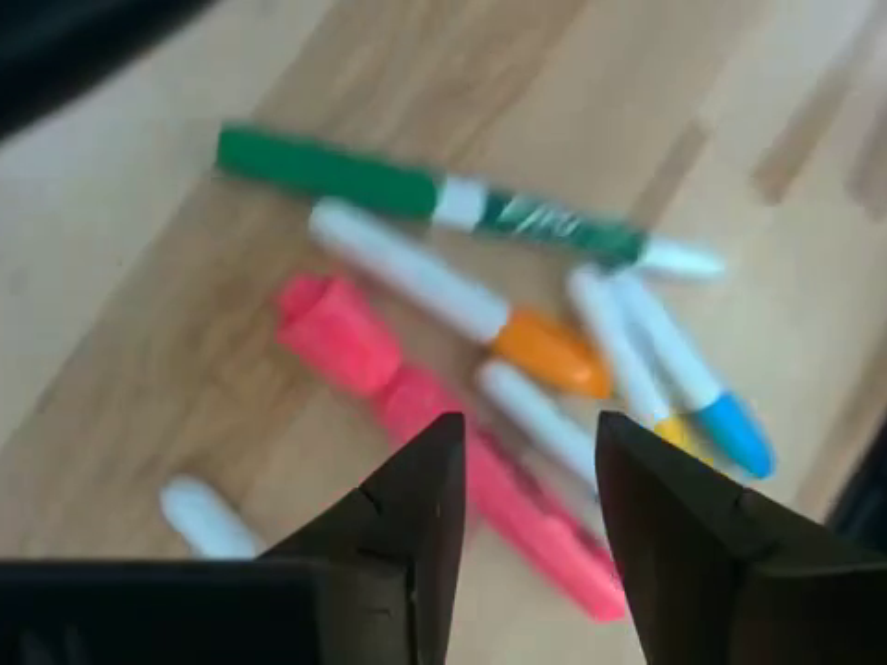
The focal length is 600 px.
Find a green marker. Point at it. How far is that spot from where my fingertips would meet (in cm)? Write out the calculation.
Where the fingertips would meet: pixel (536, 443), depth: about 11.0 cm
Green marker: pixel (311, 167), depth: about 12.6 cm
Forward = object depth - fingertip depth = 12.6 - 11.0 = 1.6 cm
Right of the fingertips: about -4.6 cm
Down from the fingertips: about -5.5 cm
Total distance = sqrt(forward^2 + right^2 + down^2) = sqrt(1.6^2 + (-4.6)^2 + (-5.5)^2) = 7.3 cm
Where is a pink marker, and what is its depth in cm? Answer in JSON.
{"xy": [335, 333], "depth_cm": 12.7}
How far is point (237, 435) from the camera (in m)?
0.135
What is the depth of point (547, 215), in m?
0.149
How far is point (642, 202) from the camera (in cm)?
16.8
